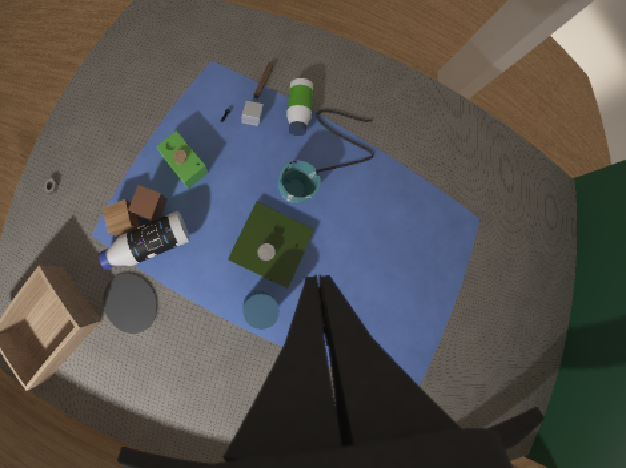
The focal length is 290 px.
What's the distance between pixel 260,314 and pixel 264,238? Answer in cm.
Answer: 12 centimeters.
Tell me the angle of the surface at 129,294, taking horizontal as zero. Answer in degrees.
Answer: 0°.
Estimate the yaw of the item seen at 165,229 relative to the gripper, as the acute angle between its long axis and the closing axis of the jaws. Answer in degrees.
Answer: 22°.
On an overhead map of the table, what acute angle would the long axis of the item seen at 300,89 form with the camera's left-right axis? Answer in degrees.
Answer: 86°.
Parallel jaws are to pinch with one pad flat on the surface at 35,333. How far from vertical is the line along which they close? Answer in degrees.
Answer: 0°.
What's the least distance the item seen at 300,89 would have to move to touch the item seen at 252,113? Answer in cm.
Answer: 4 centimeters.
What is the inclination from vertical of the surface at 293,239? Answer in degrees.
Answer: 89°.
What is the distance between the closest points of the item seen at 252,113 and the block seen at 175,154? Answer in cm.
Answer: 10 centimeters.
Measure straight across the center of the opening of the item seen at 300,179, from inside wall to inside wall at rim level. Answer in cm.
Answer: 6 centimeters.
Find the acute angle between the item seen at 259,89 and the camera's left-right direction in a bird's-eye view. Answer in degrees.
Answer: 75°.
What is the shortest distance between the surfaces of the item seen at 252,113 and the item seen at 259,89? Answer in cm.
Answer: 3 centimeters.
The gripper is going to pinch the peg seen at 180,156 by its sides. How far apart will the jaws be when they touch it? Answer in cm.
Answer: 2 centimeters.
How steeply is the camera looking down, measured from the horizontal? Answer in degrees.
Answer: 75°.
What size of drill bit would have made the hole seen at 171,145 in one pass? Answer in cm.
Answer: 2 centimeters.
